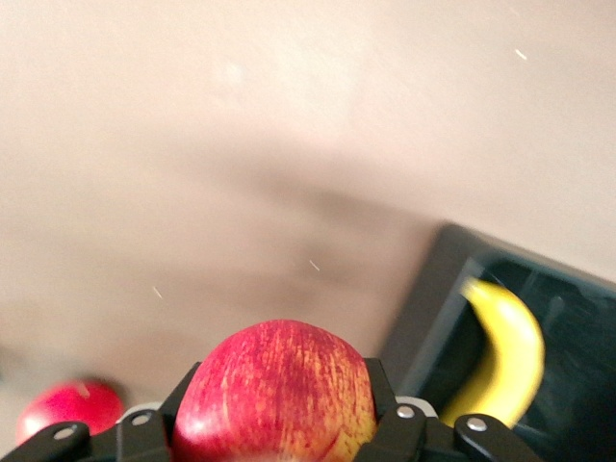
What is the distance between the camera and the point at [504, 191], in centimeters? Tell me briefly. From the viewpoint of this photo, the point at [504, 191] is 29.9 centimeters away.
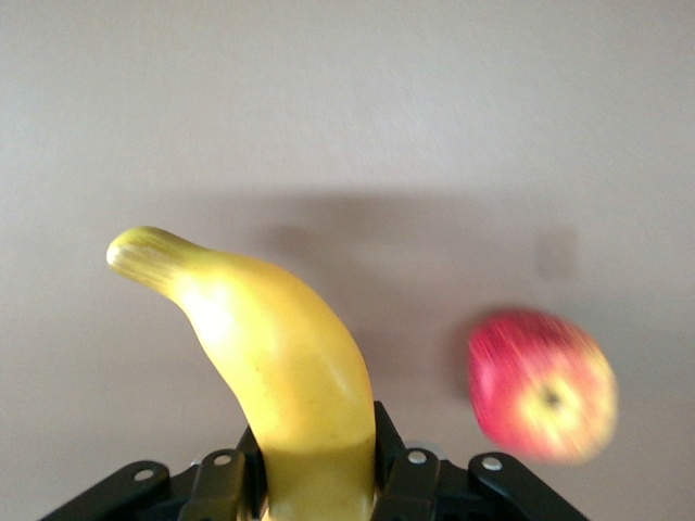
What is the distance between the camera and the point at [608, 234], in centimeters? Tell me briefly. From the viewpoint of this photo, the point at [608, 234] is 23.2 centimeters away.
